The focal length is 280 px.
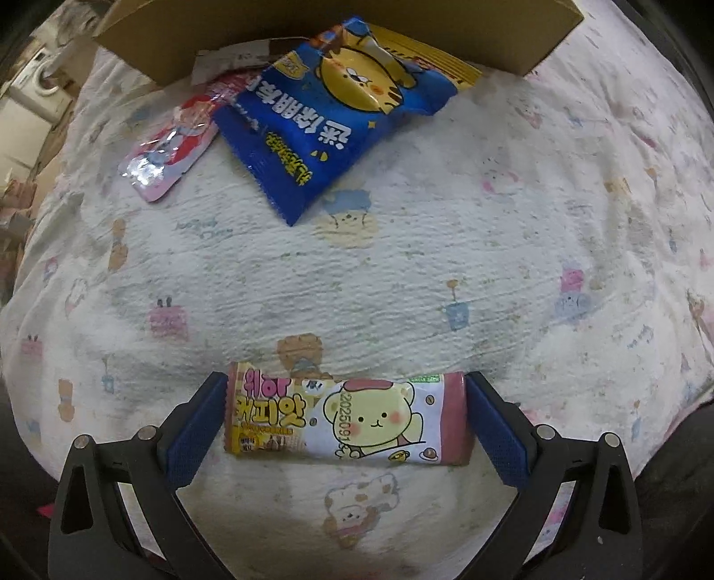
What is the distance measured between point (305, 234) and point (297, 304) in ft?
0.089

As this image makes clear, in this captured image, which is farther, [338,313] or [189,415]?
[338,313]

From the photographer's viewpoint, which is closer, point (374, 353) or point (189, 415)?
point (189, 415)

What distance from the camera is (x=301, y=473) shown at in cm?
8.8

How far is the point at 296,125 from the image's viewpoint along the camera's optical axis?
0.308 feet

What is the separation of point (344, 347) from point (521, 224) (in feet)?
0.299

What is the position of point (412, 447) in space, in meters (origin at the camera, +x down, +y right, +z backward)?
(0.053, 0.023, -0.085)

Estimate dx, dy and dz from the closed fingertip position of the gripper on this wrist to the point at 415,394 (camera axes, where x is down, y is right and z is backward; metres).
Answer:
(-0.003, 0.023, 0.039)

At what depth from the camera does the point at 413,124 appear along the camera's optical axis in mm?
111

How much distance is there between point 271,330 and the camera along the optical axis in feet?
0.320

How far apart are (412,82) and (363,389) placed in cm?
12.4

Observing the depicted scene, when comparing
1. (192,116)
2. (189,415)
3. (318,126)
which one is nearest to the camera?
(189,415)

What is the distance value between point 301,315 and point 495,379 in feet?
0.251

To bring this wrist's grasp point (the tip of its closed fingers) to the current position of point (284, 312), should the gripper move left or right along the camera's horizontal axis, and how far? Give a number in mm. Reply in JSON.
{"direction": "left", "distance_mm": 24}

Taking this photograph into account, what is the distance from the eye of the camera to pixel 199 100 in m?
0.117

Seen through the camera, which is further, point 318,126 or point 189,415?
point 318,126

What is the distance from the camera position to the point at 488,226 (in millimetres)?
100

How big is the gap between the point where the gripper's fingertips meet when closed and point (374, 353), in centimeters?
4.0

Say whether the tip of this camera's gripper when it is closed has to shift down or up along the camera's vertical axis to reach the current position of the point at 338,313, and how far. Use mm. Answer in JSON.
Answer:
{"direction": "up", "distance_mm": 31}

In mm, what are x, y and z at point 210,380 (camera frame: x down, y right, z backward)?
(31, -50, -90)

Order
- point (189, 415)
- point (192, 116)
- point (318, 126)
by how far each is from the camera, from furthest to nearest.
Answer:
1. point (192, 116)
2. point (318, 126)
3. point (189, 415)

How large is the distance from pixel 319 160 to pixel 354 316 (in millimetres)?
60

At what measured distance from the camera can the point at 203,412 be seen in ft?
0.252

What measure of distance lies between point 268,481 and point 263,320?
64 millimetres

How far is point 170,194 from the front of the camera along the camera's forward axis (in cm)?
11.0

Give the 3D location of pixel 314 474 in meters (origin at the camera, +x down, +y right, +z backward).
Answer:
(0.066, -0.012, -0.087)

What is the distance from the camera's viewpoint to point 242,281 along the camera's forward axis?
0.101m
